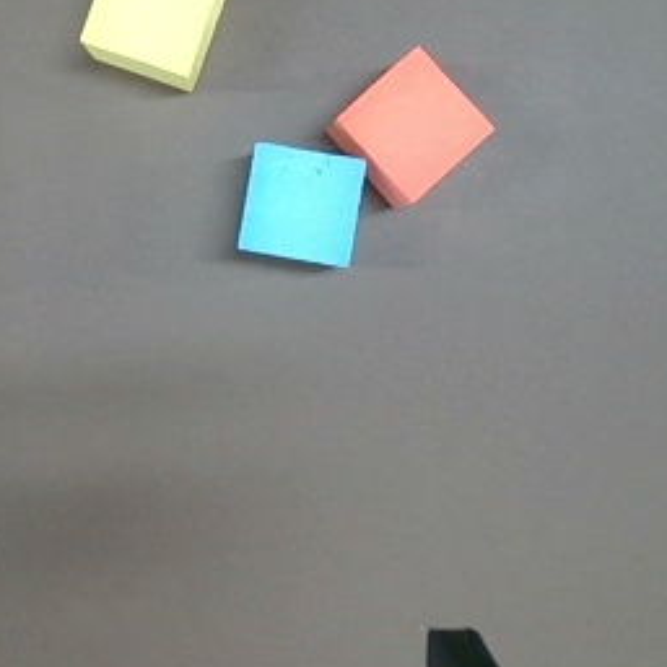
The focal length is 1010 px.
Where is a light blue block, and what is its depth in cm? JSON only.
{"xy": [304, 190], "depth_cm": 54.0}
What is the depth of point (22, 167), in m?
0.60
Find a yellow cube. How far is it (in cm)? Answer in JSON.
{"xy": [154, 14], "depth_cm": 53.8}
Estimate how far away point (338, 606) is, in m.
0.61
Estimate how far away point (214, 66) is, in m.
0.60
